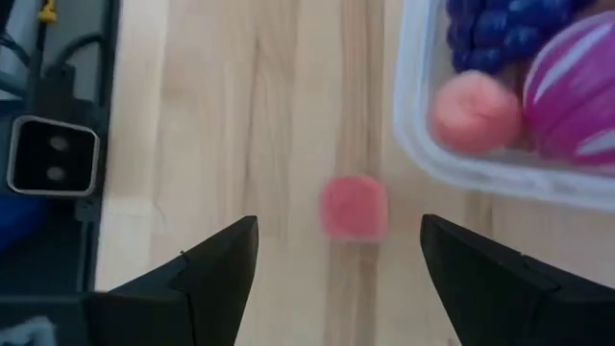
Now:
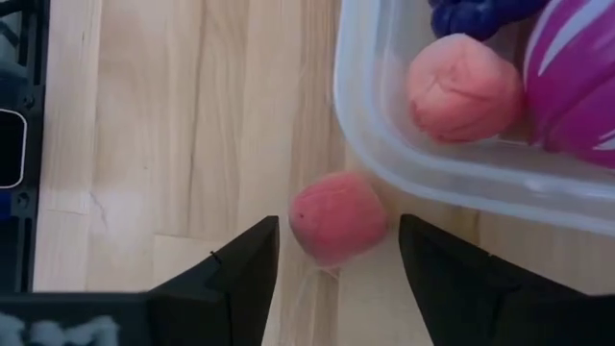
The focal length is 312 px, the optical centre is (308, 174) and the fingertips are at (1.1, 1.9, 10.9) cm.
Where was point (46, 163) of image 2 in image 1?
[109, 174]
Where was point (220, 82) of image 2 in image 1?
[272, 105]
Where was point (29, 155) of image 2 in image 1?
[97, 166]
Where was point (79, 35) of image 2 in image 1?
[143, 63]
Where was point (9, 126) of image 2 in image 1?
[80, 140]
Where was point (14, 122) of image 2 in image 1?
[86, 137]
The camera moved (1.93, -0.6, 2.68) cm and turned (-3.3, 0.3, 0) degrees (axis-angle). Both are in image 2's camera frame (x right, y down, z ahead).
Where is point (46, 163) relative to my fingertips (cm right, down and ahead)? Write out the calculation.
In image 1: (109, 174)
Lens distortion: small
Without the rotation = (109, 174) rotated by (3.3, -0.3, 0) degrees = (106, 156)
Disparity in x = 106 - 46 = 60 px
Pixels from centre = 106 - 308 = -202 px
Depth = (focal length × move right - pixels from centre × move ahead) / disparity = (312 × 1.93 - (-202) × 2.68) / 60 = (602.16 - (-541.36)) / 60 = 1143.52 / 60 = 19.1 cm
Right of the camera ≈ -16.3 cm
Down from the camera ≈ -0.7 cm
From the fingertips = (right, down, depth) - fingertips = (-16.3, -0.7, 19.1) - (1.1, 1.9, 10.9) = (-17.4, -2.6, 8.2) cm
If I closed now, would that point be between the fingertips? no
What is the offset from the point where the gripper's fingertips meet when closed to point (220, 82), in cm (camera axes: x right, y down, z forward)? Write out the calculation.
In image 1: (272, 105)
Lens distortion: small
Without the rotation = (272, 105) rotated by (3.3, -0.3, 0) degrees = (270, 86)
Disparity in x = 270 - 220 = 50 px
Pixels from centre = 270 - 308 = -38 px
Depth = (focal length × move right - pixels from centre × move ahead) / disparity = (312 × 1.93 - (-38) × 2.68) / 50 = (602.16 - (-101.84)) / 50 = 704 / 50 = 14.1 cm
Right of the camera = (x - centre x) × depth / focal length = (220 - 308) × 14.1 / 312 = -4.0 cm
Down from the camera = (y - centre y) × depth / focal length = (82 - 174) × 14.1 / 312 = -4.2 cm
From the fingertips = (right, down, depth) - fingertips = (-4.0, -4.2, 14.1) - (1.1, 1.9, 10.9) = (-5.1, -6.1, 3.2) cm
If I closed now, would that point be between the fingertips? no
